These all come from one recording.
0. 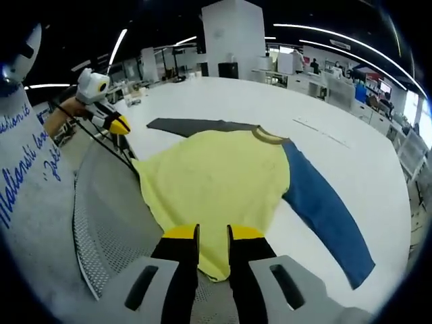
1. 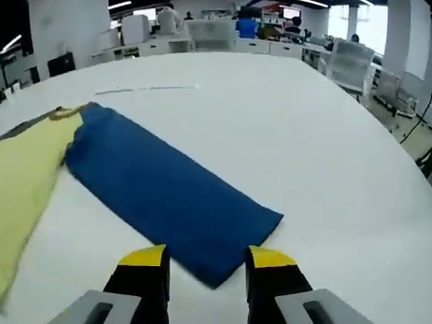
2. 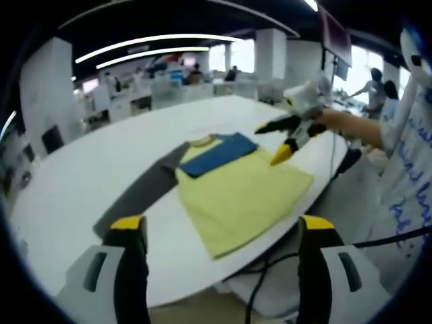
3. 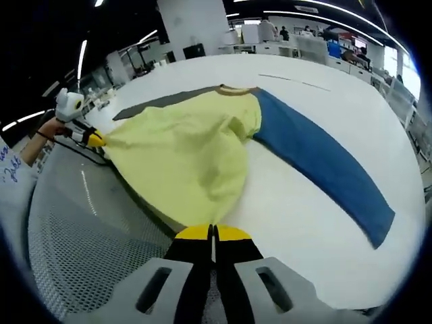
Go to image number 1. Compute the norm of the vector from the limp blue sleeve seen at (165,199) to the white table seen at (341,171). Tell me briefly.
Roughly 0.21 m.
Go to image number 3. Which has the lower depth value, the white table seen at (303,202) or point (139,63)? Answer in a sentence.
The closer one is the white table seen at (303,202).
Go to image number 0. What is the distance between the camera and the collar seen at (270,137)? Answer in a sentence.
It's roughly 0.43 m from the lens.
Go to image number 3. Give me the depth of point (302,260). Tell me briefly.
Roughly 0.11 m.
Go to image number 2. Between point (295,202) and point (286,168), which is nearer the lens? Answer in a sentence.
That would be point (295,202).
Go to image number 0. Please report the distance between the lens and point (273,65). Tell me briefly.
Depth: 2.04 m.
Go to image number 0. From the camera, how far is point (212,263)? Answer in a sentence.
The depth is 0.19 m.
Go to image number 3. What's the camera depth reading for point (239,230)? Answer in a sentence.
Point (239,230) sits about 0.09 m away.
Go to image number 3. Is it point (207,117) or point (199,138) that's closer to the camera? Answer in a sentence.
I'd say point (199,138).
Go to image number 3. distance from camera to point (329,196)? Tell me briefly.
Roughly 0.14 m.
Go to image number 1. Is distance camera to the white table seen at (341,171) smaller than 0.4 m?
yes
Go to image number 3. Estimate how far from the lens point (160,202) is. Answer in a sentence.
The camera is 0.18 m from point (160,202).
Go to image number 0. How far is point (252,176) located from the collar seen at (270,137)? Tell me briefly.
About 0.18 m.
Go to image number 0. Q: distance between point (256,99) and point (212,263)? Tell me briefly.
roughly 0.80 m
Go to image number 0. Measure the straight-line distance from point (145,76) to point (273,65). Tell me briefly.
Close to 5.37 m.
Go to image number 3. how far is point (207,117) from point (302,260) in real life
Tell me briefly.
Close to 0.29 m.
